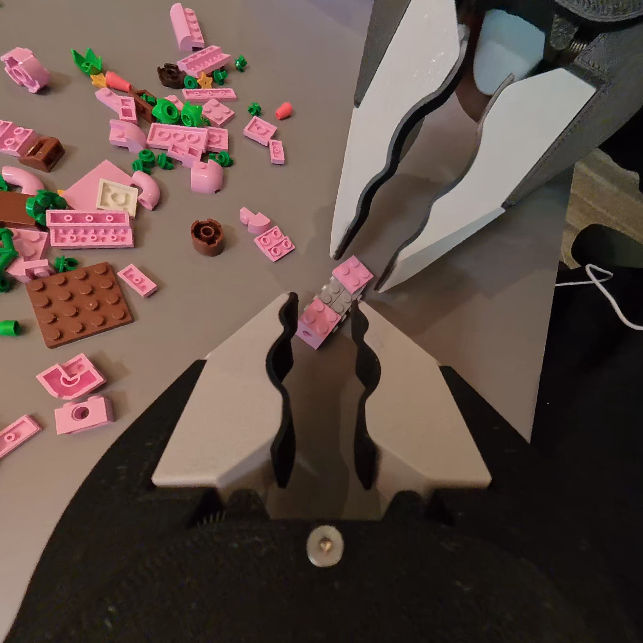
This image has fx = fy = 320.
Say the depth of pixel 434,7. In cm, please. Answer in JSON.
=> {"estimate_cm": 10.8}
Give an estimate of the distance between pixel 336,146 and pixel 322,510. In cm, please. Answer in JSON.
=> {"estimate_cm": 22.4}
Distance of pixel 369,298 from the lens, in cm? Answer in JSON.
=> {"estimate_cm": 18.5}
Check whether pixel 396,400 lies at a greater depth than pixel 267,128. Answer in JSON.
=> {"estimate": false}
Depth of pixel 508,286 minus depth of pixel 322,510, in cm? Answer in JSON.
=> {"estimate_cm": 7.9}
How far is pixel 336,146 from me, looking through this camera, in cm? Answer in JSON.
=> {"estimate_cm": 22.4}
